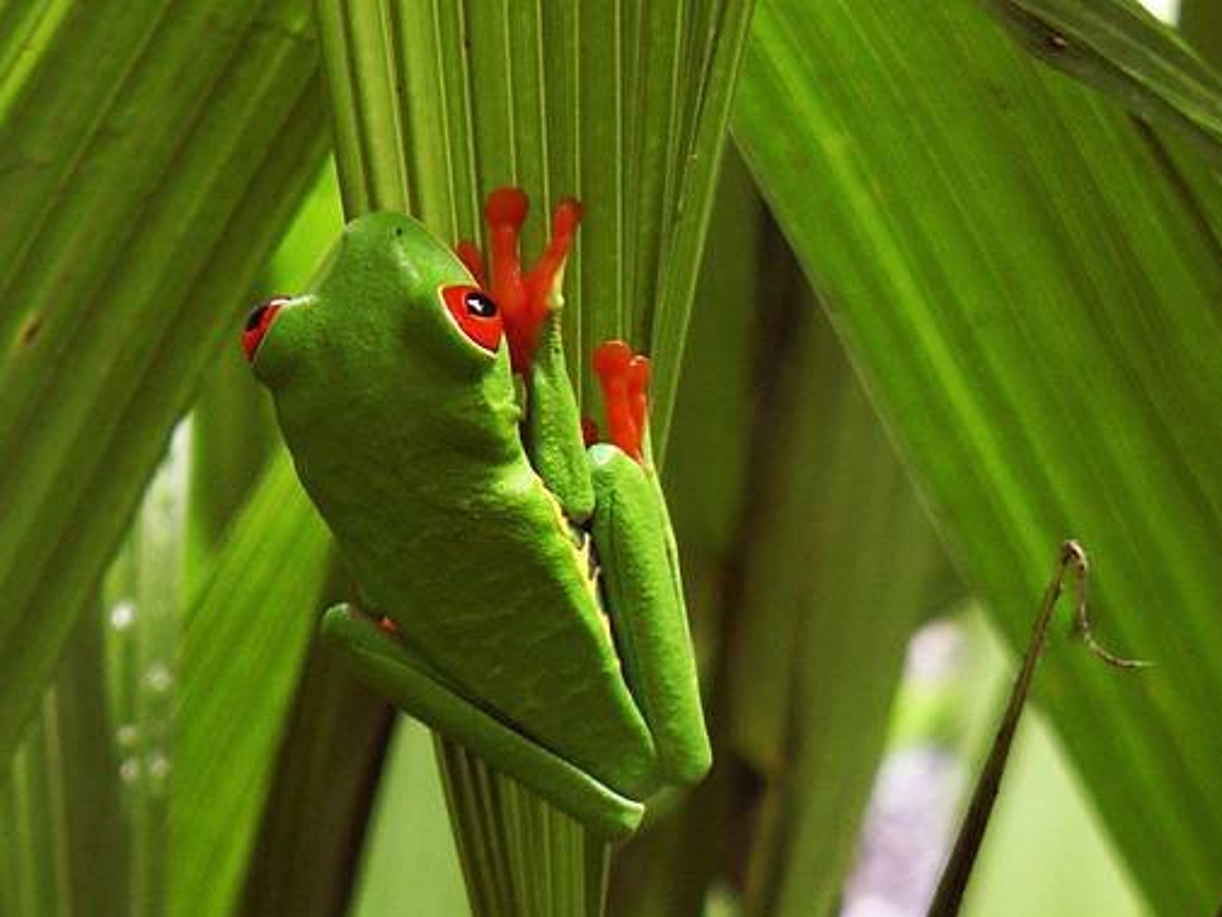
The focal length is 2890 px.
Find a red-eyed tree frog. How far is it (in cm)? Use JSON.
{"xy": [490, 509], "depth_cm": 22.2}
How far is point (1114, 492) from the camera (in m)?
0.244
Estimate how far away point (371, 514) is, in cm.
22.2
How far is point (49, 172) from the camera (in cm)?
23.4
